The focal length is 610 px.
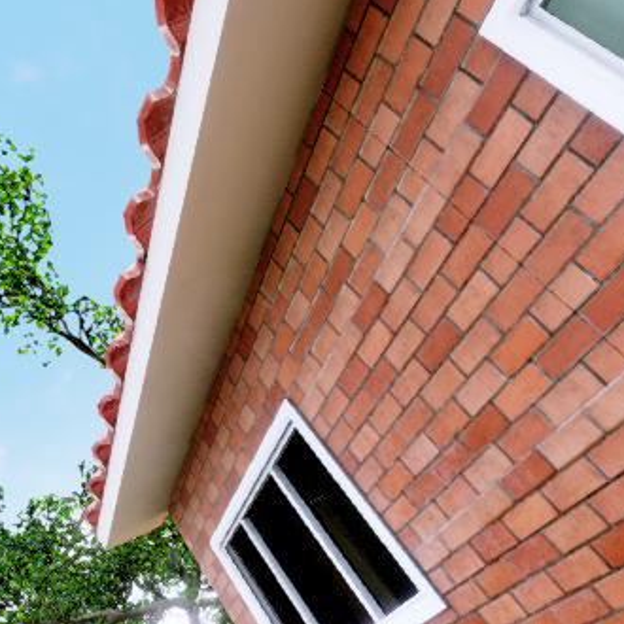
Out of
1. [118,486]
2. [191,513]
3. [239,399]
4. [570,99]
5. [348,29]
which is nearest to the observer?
[570,99]

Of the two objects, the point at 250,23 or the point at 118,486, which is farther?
the point at 118,486

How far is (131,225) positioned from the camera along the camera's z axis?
10.1 feet

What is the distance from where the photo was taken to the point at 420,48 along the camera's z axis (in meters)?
2.53

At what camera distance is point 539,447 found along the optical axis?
2.45 meters

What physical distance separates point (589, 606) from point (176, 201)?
242cm

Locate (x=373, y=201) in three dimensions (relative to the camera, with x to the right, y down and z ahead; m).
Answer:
(0.24, -0.45, 2.83)

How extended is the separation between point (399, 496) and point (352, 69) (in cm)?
196

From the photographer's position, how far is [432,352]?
2.74m

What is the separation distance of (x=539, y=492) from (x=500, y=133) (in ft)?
4.42

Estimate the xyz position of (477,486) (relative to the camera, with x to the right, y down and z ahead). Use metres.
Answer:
(0.70, 0.78, 2.70)

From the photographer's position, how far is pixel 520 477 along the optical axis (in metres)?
2.53

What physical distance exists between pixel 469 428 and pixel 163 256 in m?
1.66

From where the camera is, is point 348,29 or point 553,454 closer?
point 553,454

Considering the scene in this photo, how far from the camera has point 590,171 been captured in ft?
7.11

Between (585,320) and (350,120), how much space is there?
1282mm

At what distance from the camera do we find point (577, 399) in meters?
2.31

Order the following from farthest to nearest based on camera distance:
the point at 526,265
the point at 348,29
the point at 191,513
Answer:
the point at 191,513 → the point at 348,29 → the point at 526,265

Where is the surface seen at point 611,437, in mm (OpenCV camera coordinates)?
(1014, 457, 2249)

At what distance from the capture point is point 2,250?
10.0 meters

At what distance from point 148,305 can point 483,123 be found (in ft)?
6.06

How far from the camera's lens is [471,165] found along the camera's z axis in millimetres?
2461

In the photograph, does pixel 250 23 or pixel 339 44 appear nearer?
pixel 250 23
